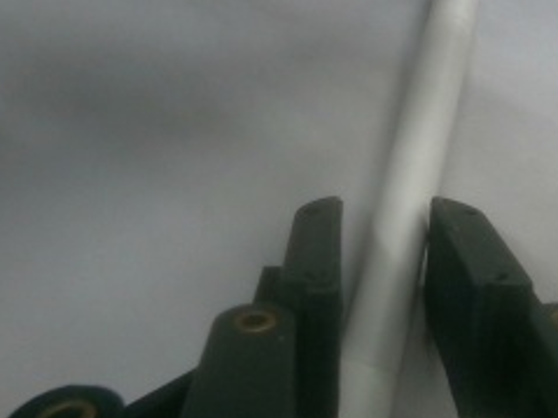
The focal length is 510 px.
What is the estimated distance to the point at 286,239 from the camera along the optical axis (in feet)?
0.385

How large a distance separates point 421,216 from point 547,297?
1.50 inches

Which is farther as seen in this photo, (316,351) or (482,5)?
(482,5)

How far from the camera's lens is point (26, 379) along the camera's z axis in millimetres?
110

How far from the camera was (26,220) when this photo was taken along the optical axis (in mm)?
127

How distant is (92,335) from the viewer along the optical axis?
11.2 cm

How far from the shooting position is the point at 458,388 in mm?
73

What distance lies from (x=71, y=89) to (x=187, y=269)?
0.064 m

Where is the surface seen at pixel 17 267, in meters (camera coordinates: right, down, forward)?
(-0.058, 0.013, 0.122)

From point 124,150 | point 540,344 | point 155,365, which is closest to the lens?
point 540,344

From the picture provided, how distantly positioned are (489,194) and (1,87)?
0.132m

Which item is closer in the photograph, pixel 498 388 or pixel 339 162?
pixel 498 388

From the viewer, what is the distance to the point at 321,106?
133mm

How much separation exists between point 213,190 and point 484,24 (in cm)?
9.1

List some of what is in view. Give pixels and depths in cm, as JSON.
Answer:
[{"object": "white tube", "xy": [419, 159], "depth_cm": 10.1}]

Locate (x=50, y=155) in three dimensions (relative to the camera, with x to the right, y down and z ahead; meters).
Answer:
(-0.057, -0.014, 0.135)

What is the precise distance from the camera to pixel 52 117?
0.140m

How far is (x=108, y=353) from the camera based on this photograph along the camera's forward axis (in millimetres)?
110
